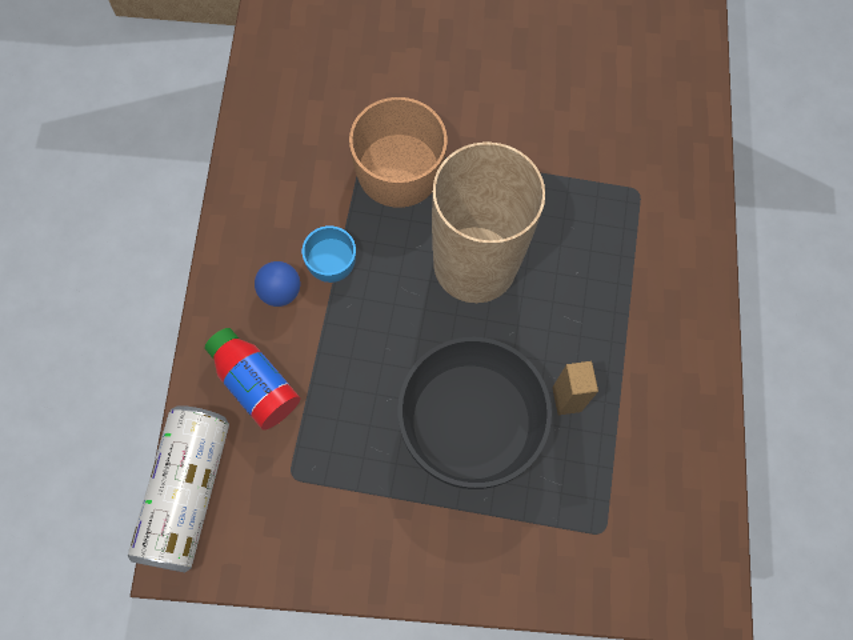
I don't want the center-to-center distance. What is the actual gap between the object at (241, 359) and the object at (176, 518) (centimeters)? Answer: 1.8
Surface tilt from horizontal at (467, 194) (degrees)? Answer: 88
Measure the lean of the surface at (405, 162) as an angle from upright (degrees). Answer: 90
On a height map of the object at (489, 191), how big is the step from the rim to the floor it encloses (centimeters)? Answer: 15.0
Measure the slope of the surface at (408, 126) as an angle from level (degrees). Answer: 84
